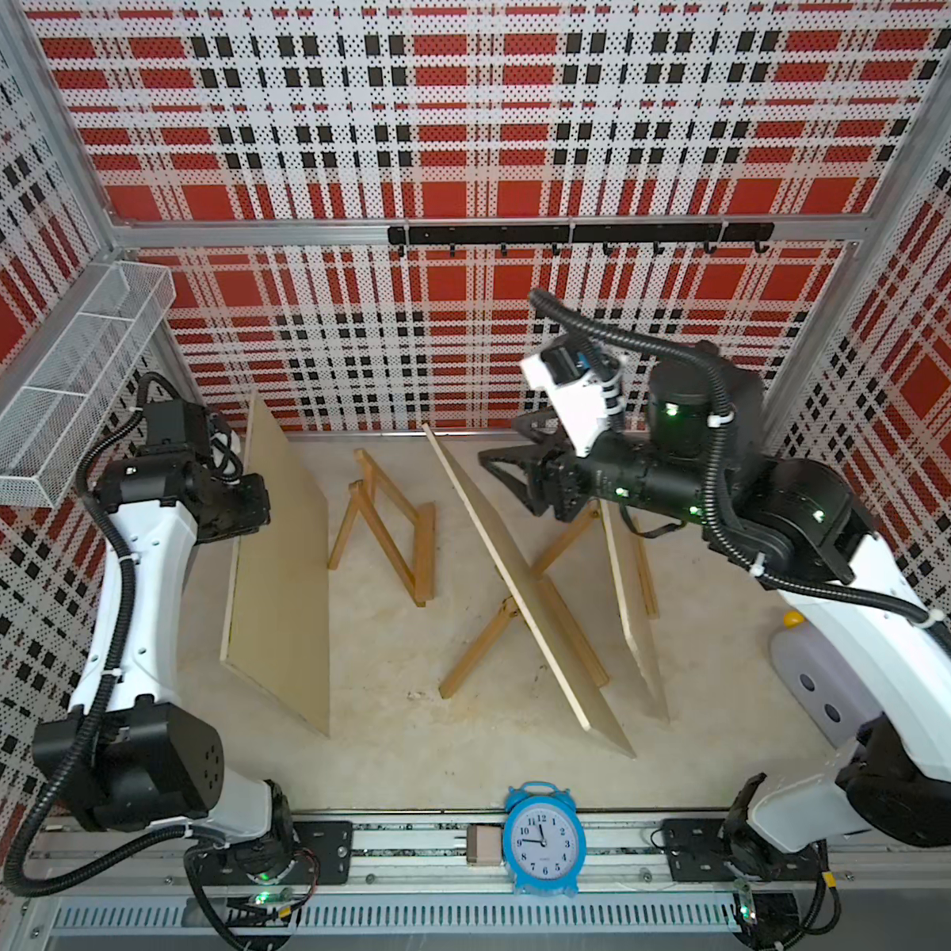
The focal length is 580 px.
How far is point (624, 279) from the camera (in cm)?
101.2
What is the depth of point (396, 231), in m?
0.89
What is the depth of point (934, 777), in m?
0.42
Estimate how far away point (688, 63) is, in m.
0.75
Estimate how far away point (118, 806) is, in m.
0.44
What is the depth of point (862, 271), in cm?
94.3
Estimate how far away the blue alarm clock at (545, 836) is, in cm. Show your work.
Actual span ≈ 10.2 cm
Edge pixels: (505, 836), (585, 836)
Apparent span = 585 - 505 = 80 px
Depth = focal length * actual span / apparent span = 580 * 10.2 / 80 = 74.0 cm
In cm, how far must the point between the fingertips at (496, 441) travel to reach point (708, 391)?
22.2
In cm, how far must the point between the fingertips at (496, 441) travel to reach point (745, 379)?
23.7
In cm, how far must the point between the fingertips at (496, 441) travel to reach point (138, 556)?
32.5
